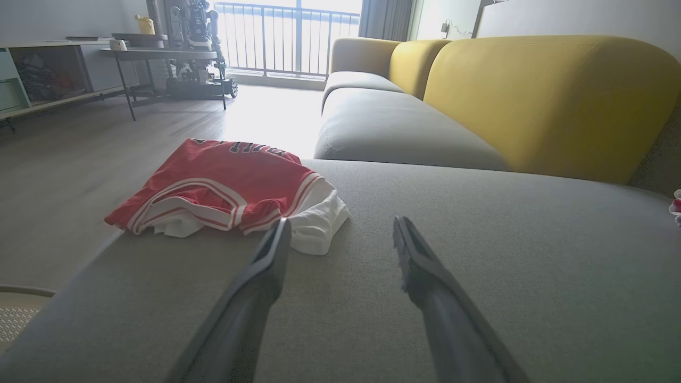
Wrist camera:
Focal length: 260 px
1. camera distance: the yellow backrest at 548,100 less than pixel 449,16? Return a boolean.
True
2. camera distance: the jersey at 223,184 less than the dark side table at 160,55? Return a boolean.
True
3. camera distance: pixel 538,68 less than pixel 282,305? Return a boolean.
False
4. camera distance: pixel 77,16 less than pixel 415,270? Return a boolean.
False
